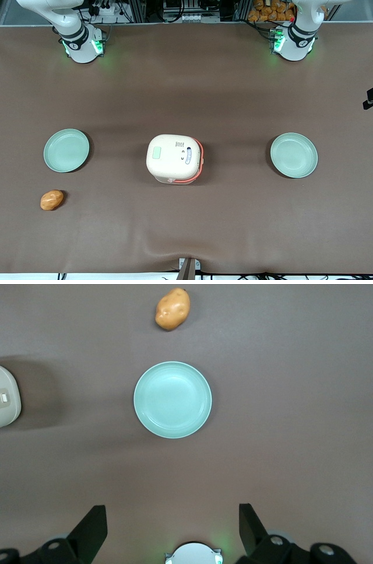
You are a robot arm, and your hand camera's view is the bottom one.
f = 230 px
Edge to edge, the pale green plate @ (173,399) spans 198 mm.
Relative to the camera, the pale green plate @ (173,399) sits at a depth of 583 mm.
